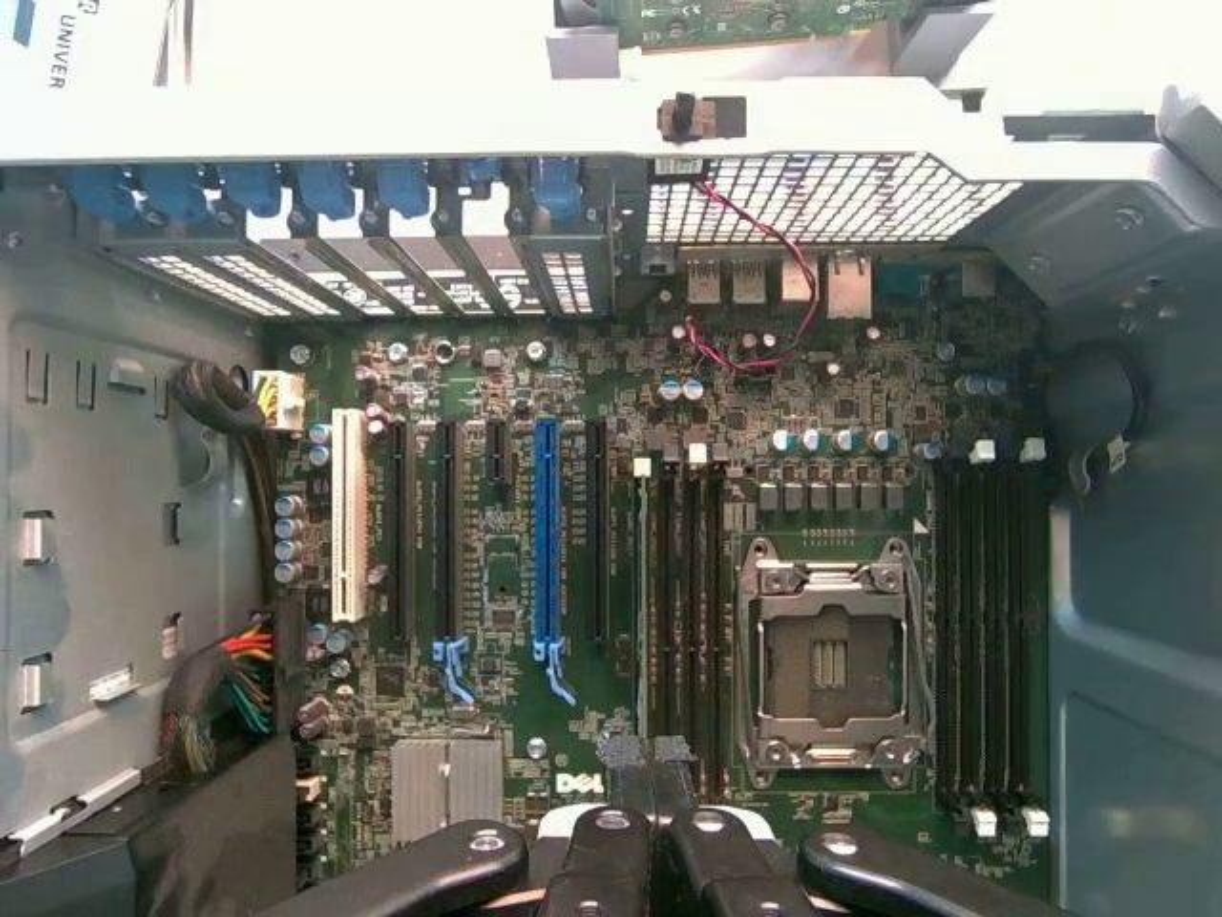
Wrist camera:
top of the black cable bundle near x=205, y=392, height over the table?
approx. 2.5 in
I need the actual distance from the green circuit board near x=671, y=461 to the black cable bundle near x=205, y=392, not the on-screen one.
approx. 6.6 in
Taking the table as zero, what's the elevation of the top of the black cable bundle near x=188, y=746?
approx. 2.5 in
